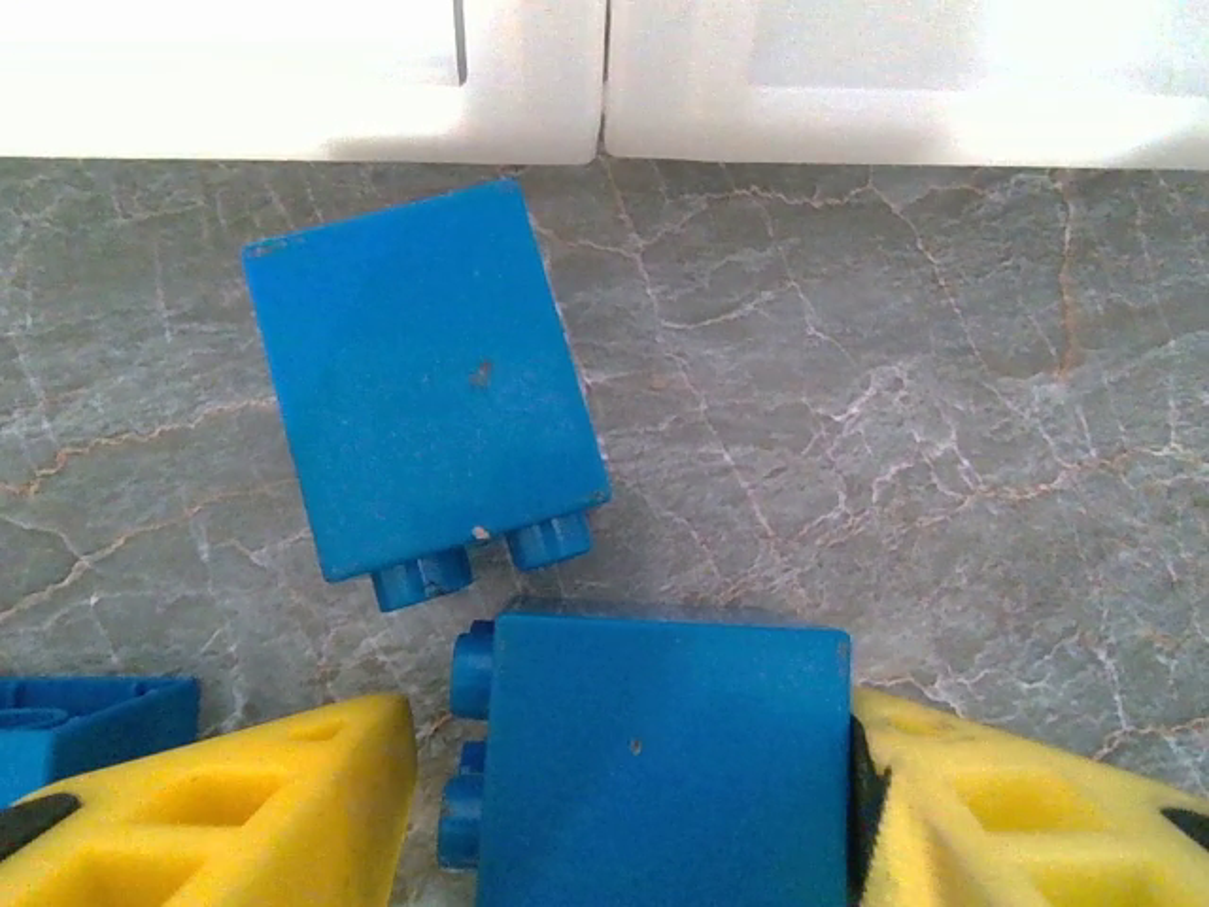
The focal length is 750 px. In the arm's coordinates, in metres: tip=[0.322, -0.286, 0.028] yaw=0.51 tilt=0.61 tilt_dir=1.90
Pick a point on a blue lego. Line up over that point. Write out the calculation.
Blue lego: pixel (662, 764)
Where the gripper would land: (604, 730)
Offset right in the picture ≈ 0.004 m
Offset up in the picture ≈ 0.000 m
Picture right, in the arm's axes = (cos(yaw), sin(yaw)) = (cos(0.51), sin(0.51)) = (0.873, 0.488)
Picture up, in the arm's axes = (-sin(yaw), cos(yaw)) = (-0.488, 0.873)
Move = offset right × picture right + offset up × picture up = 0.004 × (0.873, 0.488) + 0.000 × (-0.488, 0.873) = (0.003, 0.002) m
Goal = tip + move = (0.322, -0.286) + (0.003, 0.002) = (0.325, -0.284) m
Length of the move = √(0.003² + 0.002²) = 0.004 m
Lined up before moving (within 0.02 m)? 0.004 < 0.02, so yes
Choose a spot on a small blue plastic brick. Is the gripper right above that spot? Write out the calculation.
Small blue plastic brick: pixel (439, 429)
Where the gripper would land: (604, 730)
Offset right in the picture ≈ -0.019 m
Offset up in the picture ≈ 0.035 m
Picture right, in the arm's axes = (cos(yaw), sin(yaw)) = (cos(0.51), sin(0.51)) = (0.873, 0.488)
Picture up, in the arm's axes = (-sin(yaw), cos(yaw)) = (-0.488, 0.873)
Move = offset right × picture right + offset up × picture up = -0.019 × (0.873, 0.488) + 0.035 × (-0.488, 0.873) = (-0.034, 0.021) m
Goal = tip + move = (0.322, -0.286) + (-0.034, 0.021) = (0.288, -0.265) m
Length of the move = √((-0.034)² + 0.021²) = 0.040 m
Lined up (within 0.02 m)? 0.040 ≥ 0.02, so no
